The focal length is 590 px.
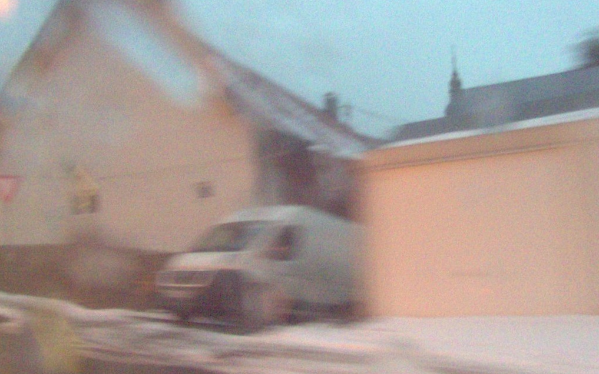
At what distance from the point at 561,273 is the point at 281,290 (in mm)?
4973

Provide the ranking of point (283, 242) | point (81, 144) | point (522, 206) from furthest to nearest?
point (81, 144), point (283, 242), point (522, 206)

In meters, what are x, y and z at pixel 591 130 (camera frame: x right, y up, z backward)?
(3.55, 0.67, -7.22)

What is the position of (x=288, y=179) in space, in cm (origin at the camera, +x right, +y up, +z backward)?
(-30, 20, -1650)

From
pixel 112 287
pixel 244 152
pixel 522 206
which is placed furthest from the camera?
pixel 244 152

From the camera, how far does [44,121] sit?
722 inches

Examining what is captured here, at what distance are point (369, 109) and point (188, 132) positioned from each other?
881cm

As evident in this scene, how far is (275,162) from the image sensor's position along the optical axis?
1668 centimetres

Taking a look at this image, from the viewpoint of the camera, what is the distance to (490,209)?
7.74m

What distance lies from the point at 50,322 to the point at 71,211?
849 cm

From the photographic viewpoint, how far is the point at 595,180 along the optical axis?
7.15m

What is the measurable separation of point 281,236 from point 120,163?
820 centimetres

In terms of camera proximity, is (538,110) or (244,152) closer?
(538,110)

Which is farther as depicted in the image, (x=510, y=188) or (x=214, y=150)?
(x=214, y=150)

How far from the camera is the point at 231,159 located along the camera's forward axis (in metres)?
15.5

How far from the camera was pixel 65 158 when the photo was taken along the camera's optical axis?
17116 mm

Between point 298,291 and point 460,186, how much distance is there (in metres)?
4.23

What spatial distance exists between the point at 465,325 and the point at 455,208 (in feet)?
4.99

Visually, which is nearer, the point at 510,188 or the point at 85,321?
the point at 510,188

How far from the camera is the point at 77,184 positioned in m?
17.6

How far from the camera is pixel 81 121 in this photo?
17760 mm

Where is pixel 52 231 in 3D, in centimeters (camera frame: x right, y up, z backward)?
(-753, -135, -1783)

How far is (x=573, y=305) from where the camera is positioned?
282 inches
